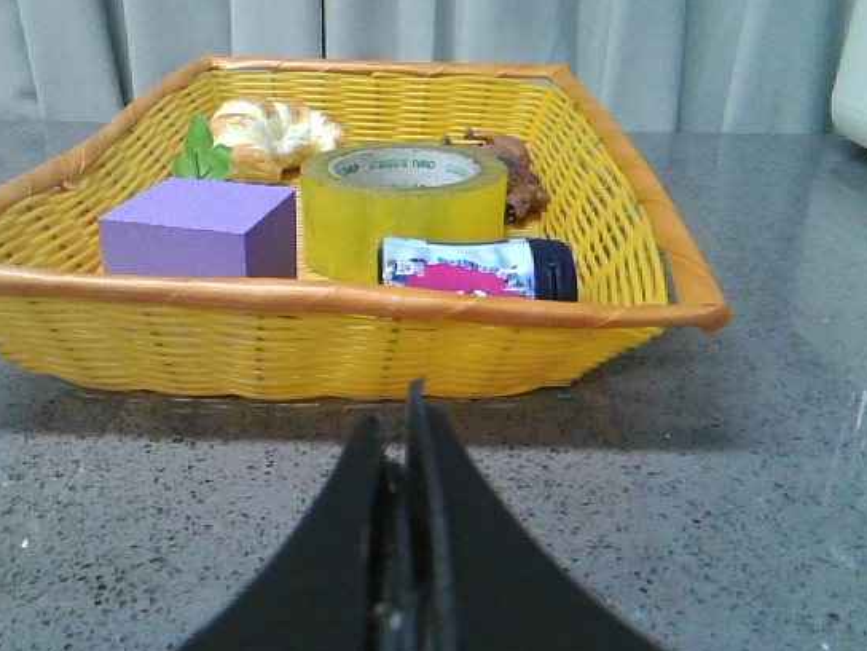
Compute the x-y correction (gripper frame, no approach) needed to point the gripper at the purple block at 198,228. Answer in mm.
left: 75 millimetres, then down: 22 millimetres
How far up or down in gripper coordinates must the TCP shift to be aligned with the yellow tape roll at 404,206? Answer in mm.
down: 37 millimetres
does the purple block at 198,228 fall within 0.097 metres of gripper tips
no
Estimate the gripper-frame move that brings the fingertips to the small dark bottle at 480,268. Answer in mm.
right: 32 millimetres, then down: 42 millimetres, then forward: 190 millimetres
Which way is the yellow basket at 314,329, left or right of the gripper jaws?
left
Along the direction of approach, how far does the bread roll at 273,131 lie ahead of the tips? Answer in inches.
around 16.9 inches
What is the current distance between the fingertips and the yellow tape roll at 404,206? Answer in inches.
around 10.3 inches
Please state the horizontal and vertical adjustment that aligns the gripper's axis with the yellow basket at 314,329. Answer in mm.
left: 28 millimetres, then down: 44 millimetres
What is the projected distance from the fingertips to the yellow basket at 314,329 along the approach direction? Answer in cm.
around 13.9 centimetres
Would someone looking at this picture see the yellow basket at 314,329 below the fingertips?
no
